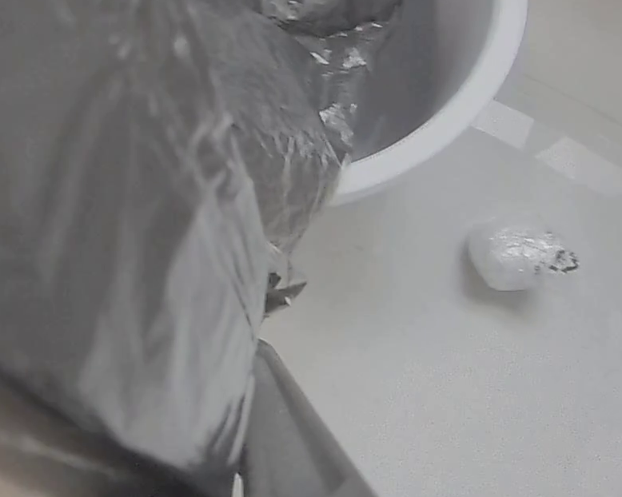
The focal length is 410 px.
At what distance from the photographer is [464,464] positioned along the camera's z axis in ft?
1.32

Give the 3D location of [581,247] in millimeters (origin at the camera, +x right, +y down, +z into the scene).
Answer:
(263, 12, 387)

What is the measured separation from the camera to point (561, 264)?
1.042ft

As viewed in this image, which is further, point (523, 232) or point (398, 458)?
point (398, 458)

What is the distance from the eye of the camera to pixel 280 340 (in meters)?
0.41

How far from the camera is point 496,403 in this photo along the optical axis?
1.308ft

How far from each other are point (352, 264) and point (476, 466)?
0.24m

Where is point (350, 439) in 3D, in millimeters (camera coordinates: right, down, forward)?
(43, 187, 412)

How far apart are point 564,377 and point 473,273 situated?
0.465 feet

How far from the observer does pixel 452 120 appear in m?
0.16

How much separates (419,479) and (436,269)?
208 millimetres

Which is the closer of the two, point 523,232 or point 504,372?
point 523,232

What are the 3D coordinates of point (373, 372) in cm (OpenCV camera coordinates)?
(6.0, 11.8, 40.7)

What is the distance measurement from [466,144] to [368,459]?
317mm

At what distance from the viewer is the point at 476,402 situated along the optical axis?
400mm

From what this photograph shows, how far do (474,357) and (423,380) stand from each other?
51 millimetres

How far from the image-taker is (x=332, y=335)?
40.9 centimetres

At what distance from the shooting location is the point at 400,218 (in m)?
0.40

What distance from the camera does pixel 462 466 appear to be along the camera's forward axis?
404 mm

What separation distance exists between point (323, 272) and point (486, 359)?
0.577ft
